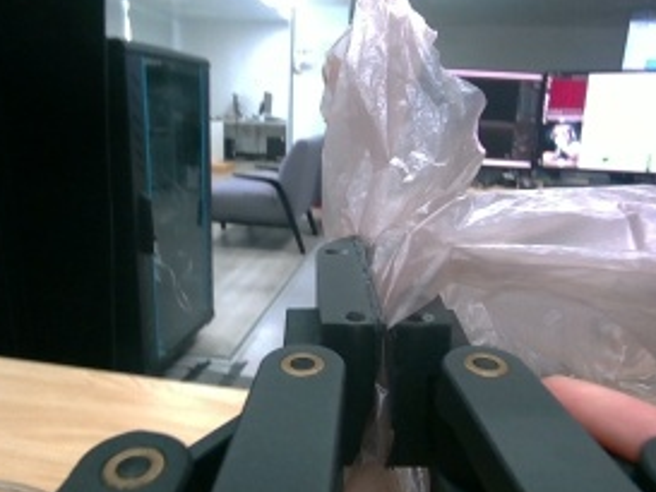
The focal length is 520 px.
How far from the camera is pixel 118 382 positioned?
2.082 feet

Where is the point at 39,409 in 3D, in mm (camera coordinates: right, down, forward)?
(-324, 183, 575)

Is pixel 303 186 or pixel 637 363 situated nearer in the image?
pixel 637 363

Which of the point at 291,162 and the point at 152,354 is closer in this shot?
the point at 152,354

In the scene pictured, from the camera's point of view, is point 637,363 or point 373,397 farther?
point 637,363

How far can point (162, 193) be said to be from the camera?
5.924 ft

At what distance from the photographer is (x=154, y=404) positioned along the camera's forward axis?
596 mm

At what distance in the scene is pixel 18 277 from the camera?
1.495 metres

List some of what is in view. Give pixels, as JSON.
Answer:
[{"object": "plastic bag", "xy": [580, 274]}]

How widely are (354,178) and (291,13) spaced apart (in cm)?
482.0

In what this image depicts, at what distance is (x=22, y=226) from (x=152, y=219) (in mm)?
372

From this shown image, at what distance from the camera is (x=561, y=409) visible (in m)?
0.063

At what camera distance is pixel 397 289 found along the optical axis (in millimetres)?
96

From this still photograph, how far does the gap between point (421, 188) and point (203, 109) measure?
2121 millimetres

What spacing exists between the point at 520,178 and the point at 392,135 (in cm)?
185.0

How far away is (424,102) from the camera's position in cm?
14.4

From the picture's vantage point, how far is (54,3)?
1.300 metres

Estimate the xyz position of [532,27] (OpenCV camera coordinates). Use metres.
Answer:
(1.540, -1.650, 3.953)
